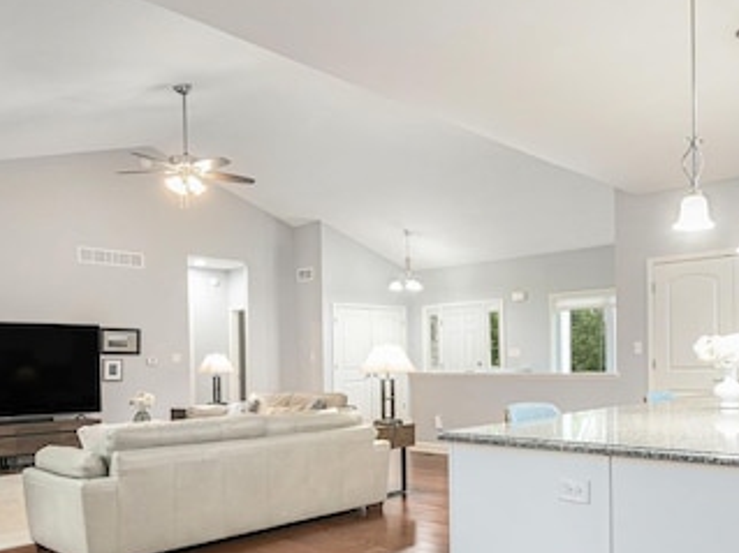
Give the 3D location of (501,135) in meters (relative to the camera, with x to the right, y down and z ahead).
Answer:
(0.95, -0.99, 4.96)

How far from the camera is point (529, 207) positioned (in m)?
8.76

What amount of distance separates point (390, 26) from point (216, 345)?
8.48m

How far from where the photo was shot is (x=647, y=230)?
639 cm

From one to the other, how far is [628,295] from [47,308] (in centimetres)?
664

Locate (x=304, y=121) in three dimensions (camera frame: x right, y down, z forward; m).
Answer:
(-0.65, -1.67, 8.07)

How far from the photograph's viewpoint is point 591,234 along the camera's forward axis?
919 cm

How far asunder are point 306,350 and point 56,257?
3.51 meters

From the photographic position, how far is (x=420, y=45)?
11.7ft

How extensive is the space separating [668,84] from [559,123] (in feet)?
2.90

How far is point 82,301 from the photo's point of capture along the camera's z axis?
9.14 metres

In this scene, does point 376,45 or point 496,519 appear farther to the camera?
point 376,45

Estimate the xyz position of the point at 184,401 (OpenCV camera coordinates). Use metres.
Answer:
(-2.40, 1.69, 9.73)

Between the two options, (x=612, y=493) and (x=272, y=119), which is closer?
(x=612, y=493)

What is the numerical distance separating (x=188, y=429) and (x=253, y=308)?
6.41 meters

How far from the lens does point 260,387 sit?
10718 millimetres

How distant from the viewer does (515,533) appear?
7.74 feet

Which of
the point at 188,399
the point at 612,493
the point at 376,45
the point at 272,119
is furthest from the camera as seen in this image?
the point at 188,399

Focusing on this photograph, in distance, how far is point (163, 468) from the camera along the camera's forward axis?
416cm

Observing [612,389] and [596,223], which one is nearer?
[612,389]

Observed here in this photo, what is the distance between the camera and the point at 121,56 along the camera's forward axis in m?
6.23

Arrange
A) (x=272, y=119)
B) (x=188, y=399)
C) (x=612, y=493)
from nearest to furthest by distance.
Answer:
(x=612, y=493) < (x=272, y=119) < (x=188, y=399)

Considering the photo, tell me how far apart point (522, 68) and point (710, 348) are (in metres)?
1.77
